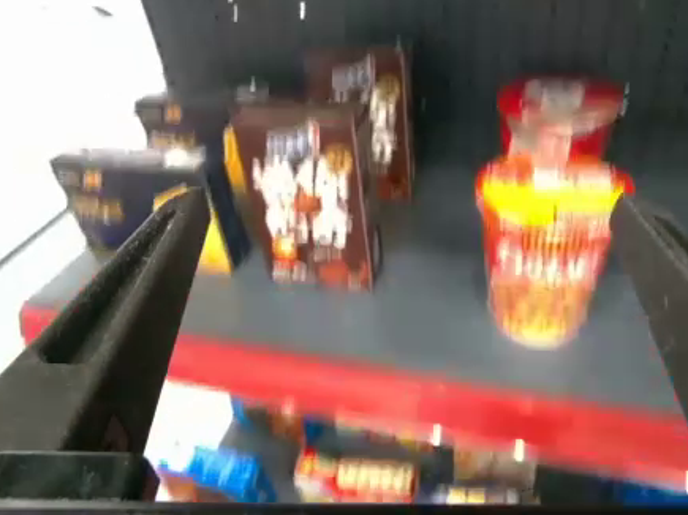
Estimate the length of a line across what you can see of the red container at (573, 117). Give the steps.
Actual size ~ 8.7 cm
Edges: (501, 112), (613, 120)
Apparent size = sqrt((613 - 501)**2 + (120 - 112)**2) = 112 px
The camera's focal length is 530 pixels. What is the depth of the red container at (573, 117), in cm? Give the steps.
Distance = focal length * actual size / apparent size = 530 * 8.7 / 112 = 41.2 cm
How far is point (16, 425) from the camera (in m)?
0.07
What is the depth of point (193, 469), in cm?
65.6
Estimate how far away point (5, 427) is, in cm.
6.7
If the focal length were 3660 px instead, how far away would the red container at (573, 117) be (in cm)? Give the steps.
Distance = focal length * actual size / apparent size = 3660 * 8.7 / 112 = 284.3 cm
